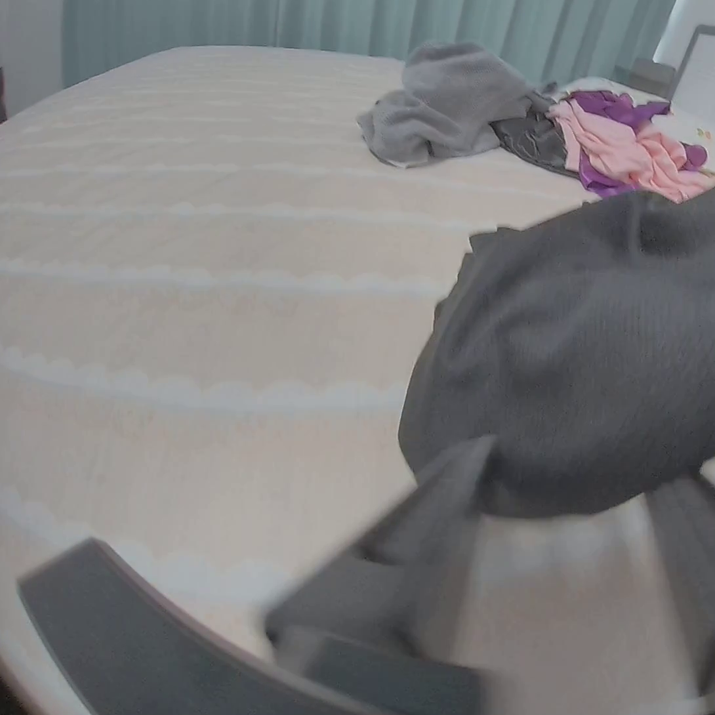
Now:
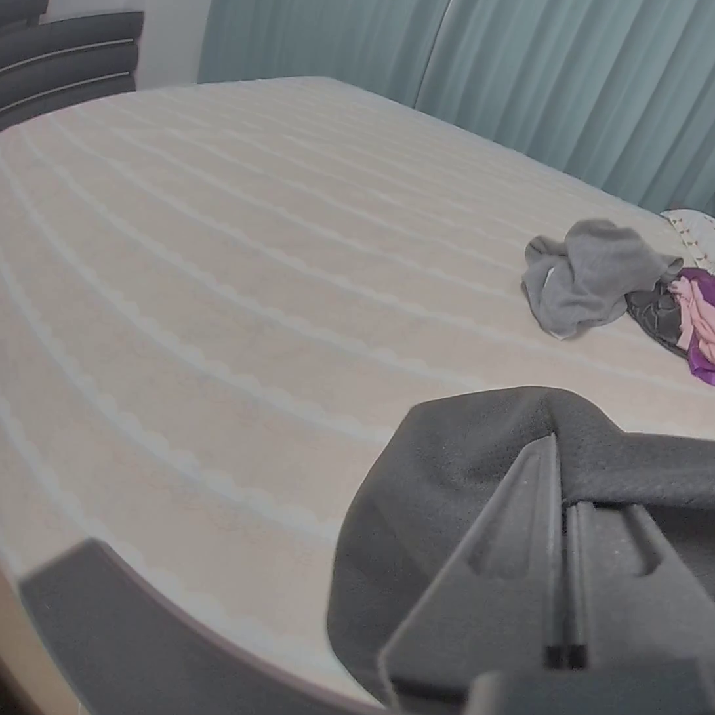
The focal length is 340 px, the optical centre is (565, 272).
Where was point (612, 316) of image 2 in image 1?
[479, 147]
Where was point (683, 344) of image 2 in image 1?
[572, 165]
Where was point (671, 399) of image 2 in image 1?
[553, 207]
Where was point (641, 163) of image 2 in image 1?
[529, 47]
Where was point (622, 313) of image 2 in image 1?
[493, 146]
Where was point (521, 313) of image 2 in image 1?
[357, 153]
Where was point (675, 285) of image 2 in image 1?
[553, 110]
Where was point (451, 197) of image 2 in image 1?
[296, 91]
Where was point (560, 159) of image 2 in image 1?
hidden
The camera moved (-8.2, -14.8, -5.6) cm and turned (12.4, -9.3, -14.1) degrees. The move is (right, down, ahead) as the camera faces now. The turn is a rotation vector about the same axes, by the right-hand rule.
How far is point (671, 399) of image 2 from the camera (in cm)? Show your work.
Same point in image 1: (553, 207)
Lens distortion: too large to triangulate
Depth by eye ≈ 41.0 cm
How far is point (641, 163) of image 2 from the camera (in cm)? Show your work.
Same point in image 1: (529, 47)
Lens distortion: too large to triangulate
Depth by eye ≈ 155.8 cm
